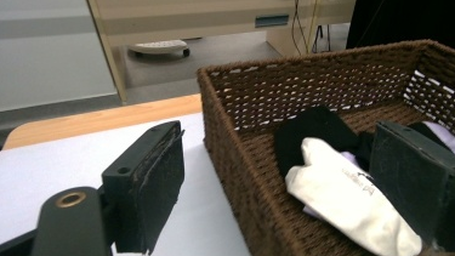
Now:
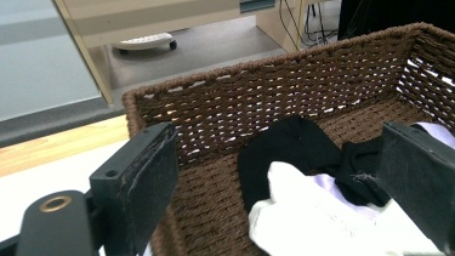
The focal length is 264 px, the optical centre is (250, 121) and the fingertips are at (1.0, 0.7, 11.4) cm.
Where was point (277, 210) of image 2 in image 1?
[311, 172]
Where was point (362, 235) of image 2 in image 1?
[378, 195]
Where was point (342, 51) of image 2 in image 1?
[364, 56]
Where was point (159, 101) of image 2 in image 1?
[221, 79]
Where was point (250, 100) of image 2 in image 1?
[287, 88]
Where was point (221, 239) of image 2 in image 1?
[263, 194]
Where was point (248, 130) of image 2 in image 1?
[279, 116]
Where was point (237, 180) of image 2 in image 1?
[272, 153]
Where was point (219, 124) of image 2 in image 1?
[259, 106]
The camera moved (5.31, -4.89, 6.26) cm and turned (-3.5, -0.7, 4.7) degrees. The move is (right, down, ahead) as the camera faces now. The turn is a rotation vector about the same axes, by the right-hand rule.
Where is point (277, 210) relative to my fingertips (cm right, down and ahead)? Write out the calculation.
Match in image 1: (311, 172)
Lens distortion: small
With the camera's turn undone = (311, 172) rotated by (3.5, 0.7, -4.7) degrees = (317, 150)
Shift in y = 150 - 210 = -60 px
Pixels from centre = 150 - 121 = 29 px
Depth = (focal length * move down - pixels from centre * move ahead) / shift = (264 * (-4.89) - 29 * 6.26) / (-60) = (-1290.96 - 181.54) / (-60) = -1472.5 / (-60) = 24.5 cm
Right of the camera = (x - centre x) * depth / focal length = (277 - 250) * 24.5 / 264 = 2.5 cm
Down from the camera = (y - centre y) * depth / focal length = (210 - 121) * 24.5 / 264 = 8.3 cm
From the fingertips = (right, down, depth) - fingertips = (2.5, 8.3, 24.5) - (1.0, 0.7, 11.4) = (1.5, 7.6, 13.1) cm
Would the fingertips close on that exact spot? no
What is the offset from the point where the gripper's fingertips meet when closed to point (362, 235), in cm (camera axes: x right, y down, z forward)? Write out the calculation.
Match in image 1: (378, 195)
Lens distortion: small
With the camera's turn undone = (378, 195) rotated by (3.5, 0.7, -4.7) degrees = (385, 168)
Shift in y = 168 - 235 = -67 px
Pixels from centre = 168 - 121 = 47 px
Depth = (focal length * move down - pixels from centre * move ahead) / shift = (264 * (-4.89) - 47 * 6.26) / (-67) = (-1290.96 - 294.22) / (-67) = -1585.18 / (-67) = 23.7 cm
Right of the camera = (x - centre x) * depth / focal length = (362 - 250) * 23.7 / 264 = 10.1 cm
Down from the camera = (y - centre y) * depth / focal length = (235 - 121) * 23.7 / 264 = 10.2 cm
From the fingertips = (right, down, depth) - fingertips = (10.1, 10.2, 23.7) - (1.0, 0.7, 11.4) = (9.1, 9.5, 12.3) cm
Would the fingertips close on that exact spot? no
